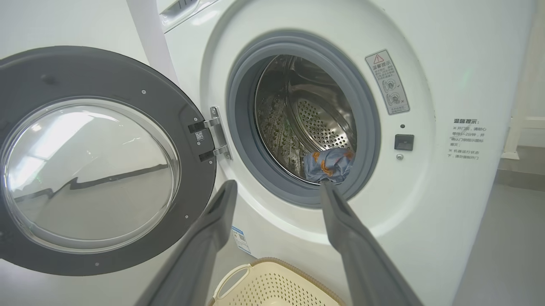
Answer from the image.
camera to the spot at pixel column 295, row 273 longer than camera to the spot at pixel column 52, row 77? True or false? true
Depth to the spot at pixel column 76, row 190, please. 0.385 meters
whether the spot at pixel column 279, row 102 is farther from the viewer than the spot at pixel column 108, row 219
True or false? true
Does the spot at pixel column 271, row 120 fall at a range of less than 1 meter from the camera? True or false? true
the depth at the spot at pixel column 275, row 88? 0.713 meters
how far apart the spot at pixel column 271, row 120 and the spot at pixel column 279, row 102 0.075 meters
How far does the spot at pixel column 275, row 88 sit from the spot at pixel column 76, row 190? 0.597 meters
